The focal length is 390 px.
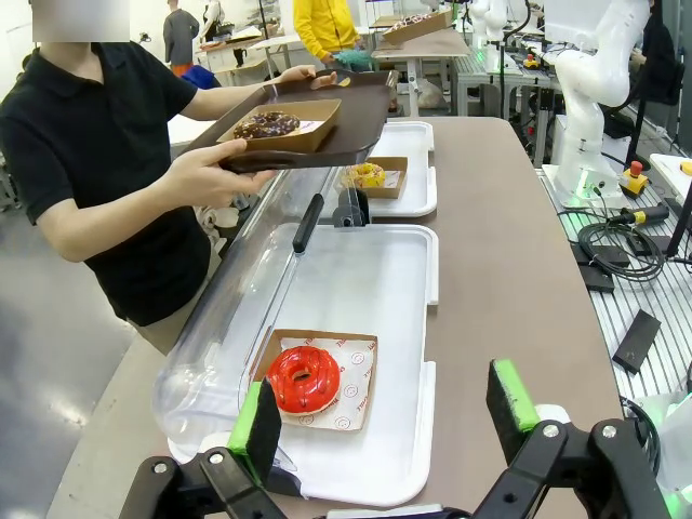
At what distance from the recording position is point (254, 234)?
450 millimetres

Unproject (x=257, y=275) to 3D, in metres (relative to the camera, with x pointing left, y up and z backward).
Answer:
(0.086, -0.010, -0.380)

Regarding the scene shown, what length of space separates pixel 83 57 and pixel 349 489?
69.4cm

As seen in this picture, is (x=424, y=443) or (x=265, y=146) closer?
(x=424, y=443)

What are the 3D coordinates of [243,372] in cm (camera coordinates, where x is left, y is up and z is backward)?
(8.4, -8.9, -31.1)

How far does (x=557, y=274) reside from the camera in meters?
0.572

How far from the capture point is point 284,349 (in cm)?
50.7

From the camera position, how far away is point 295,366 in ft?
1.524

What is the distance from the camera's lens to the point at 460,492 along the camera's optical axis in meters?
0.354

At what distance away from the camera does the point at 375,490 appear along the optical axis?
351 millimetres

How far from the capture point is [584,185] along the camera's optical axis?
36.06 inches

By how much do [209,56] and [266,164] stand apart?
4.301m

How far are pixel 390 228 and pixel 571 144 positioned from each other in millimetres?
636

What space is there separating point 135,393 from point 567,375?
166.5cm

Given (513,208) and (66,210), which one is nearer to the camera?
(66,210)

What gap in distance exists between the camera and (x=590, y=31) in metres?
1.736

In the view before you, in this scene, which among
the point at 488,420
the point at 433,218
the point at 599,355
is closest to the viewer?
the point at 488,420

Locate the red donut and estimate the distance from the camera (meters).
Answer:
[305, 377], 0.457 meters
